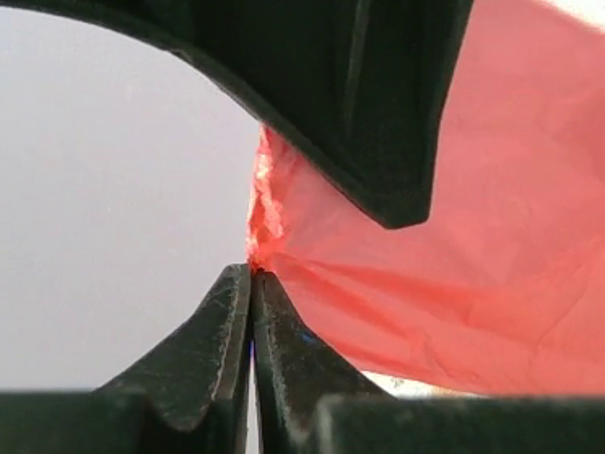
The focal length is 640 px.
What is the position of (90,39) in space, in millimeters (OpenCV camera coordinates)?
(-208, -184, 607)

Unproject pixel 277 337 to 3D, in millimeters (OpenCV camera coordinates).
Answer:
(-4, 17, 99)

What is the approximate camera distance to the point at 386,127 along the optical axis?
139 millimetres

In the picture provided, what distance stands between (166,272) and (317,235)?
0.472 m

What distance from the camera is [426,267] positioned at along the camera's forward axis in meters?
0.181

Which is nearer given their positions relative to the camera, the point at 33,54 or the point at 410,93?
the point at 410,93

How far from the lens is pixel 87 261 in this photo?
0.572 meters

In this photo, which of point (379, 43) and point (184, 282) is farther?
point (184, 282)

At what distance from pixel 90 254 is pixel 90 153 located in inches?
3.77

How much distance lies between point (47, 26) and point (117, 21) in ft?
1.821

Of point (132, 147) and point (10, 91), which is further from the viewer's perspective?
point (132, 147)

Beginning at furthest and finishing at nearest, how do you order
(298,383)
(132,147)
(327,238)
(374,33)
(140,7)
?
1. (132,147)
2. (327,238)
3. (374,33)
4. (140,7)
5. (298,383)

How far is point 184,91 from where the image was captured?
0.647m

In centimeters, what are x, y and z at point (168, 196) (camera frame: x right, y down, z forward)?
(-13.2, -3.0, 62.1)

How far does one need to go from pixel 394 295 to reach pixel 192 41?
0.309 ft

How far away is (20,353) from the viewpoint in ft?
1.747

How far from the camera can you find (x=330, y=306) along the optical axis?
0.543ft

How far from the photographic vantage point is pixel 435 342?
18.6 centimetres

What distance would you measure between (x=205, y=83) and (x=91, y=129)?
0.436ft

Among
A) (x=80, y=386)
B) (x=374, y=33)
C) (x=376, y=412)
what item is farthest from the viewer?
(x=80, y=386)

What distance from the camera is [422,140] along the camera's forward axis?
14.4 cm

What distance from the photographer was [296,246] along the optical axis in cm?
15.3
